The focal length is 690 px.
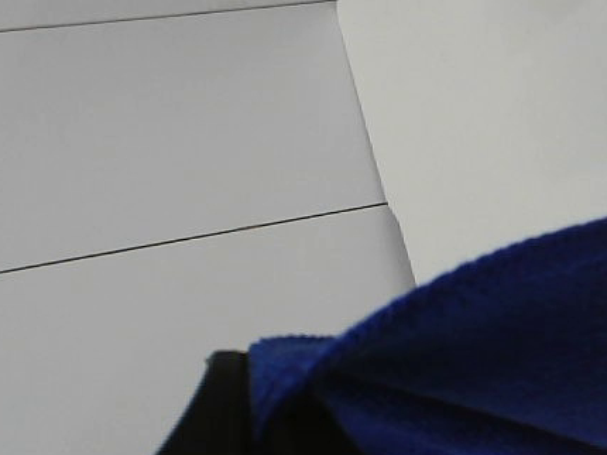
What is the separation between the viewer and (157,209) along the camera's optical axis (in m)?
1.096

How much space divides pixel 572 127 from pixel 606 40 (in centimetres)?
9.9

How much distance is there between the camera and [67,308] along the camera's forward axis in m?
1.024

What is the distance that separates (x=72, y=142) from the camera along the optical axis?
3.570 ft

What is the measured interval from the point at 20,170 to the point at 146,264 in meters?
0.245

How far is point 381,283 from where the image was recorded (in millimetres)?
1161

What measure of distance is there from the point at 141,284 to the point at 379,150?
1.505 ft

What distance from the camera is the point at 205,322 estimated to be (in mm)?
1071

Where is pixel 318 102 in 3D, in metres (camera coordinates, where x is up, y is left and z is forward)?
(0.217, -0.025, 1.212)

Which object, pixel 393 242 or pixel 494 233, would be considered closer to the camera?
pixel 494 233

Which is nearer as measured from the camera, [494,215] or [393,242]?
[494,215]

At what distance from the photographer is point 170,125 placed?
113.4 cm

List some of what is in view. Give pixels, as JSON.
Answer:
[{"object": "towel", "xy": [534, 377]}]

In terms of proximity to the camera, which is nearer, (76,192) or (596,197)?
(596,197)

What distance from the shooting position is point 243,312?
1.090 metres

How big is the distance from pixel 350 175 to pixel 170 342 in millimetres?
414

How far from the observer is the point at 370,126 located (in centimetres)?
121.9

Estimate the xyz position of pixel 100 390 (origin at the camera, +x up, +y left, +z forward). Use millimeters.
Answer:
(-239, 297, 1007)
